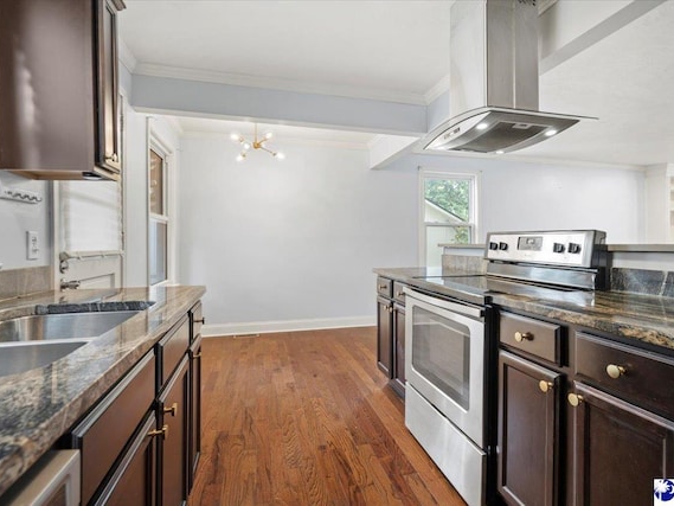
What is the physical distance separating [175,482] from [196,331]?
0.63 metres

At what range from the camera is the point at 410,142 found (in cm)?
364

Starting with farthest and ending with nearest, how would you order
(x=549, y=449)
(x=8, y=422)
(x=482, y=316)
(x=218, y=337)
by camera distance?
(x=218, y=337) → (x=482, y=316) → (x=549, y=449) → (x=8, y=422)

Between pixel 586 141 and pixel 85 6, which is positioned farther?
pixel 586 141

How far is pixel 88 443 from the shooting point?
2.02 feet

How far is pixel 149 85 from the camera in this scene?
9.52ft

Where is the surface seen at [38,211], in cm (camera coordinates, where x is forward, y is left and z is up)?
(173, 141, 20)

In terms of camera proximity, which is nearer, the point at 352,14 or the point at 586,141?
the point at 352,14

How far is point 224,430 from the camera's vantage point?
86.7 inches

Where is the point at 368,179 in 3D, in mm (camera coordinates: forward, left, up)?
(4819, -451, 1015)

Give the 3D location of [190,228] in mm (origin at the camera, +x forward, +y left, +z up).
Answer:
(4342, 1771, 302)

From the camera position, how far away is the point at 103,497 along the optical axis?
70 cm

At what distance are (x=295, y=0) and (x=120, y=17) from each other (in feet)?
3.70

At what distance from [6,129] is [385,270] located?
2229 mm

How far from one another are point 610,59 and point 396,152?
2019 millimetres

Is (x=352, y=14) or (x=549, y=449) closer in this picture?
(x=549, y=449)

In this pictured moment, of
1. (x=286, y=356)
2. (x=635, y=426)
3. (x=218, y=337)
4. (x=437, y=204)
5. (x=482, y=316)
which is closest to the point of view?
(x=635, y=426)

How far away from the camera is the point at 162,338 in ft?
3.72

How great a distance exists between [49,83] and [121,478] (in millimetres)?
1491

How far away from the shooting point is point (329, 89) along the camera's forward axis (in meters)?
3.16

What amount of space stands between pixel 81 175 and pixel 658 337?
2145mm

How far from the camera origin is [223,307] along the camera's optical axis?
4445 mm

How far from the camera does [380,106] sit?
130 inches
